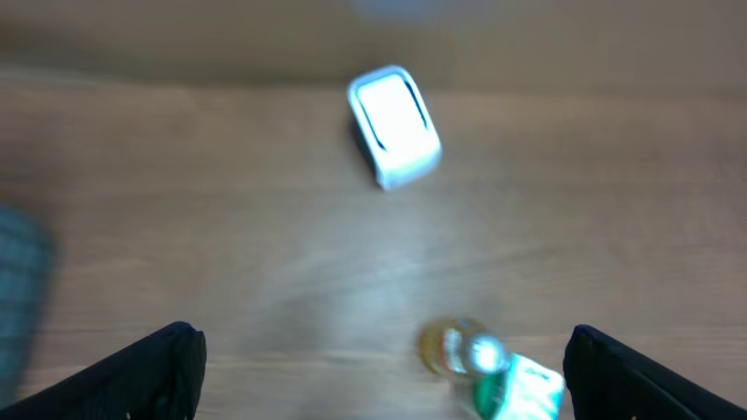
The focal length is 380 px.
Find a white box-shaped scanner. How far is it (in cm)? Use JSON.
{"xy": [398, 130], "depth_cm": 47.9}
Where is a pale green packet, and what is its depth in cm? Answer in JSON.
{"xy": [517, 394], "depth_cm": 35.8}
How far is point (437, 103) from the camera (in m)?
0.583
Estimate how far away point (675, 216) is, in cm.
56.5
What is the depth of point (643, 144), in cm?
60.0
